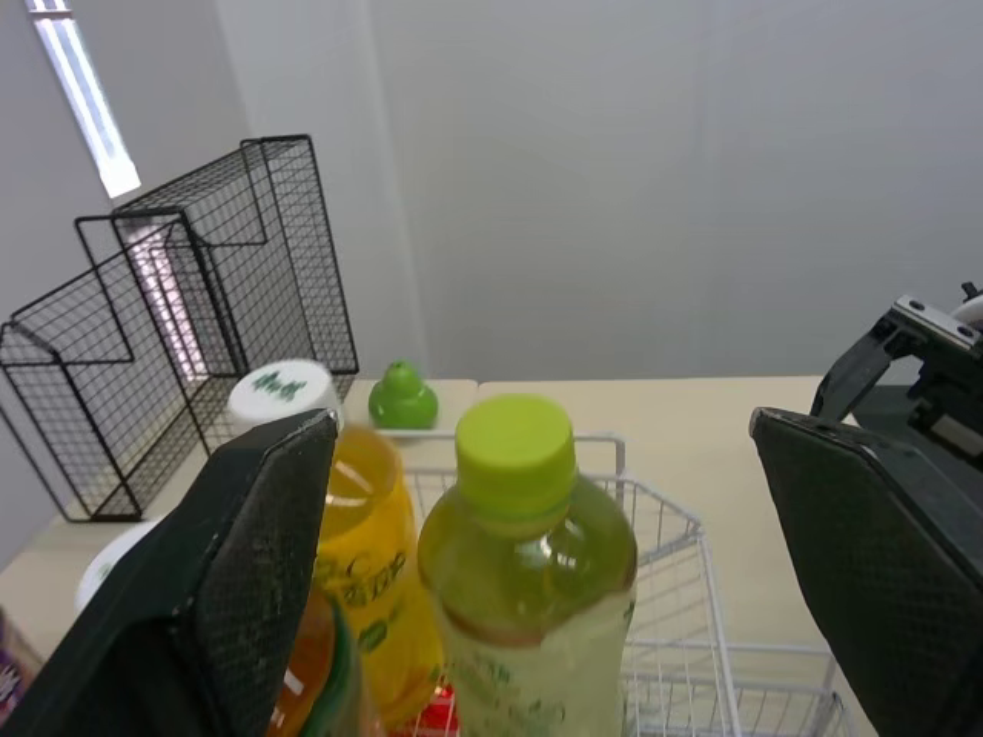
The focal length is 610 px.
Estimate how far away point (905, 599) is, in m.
0.066
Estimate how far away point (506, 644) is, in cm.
15.2
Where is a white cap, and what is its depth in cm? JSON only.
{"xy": [281, 390], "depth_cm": 17.3}
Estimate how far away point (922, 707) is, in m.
0.064
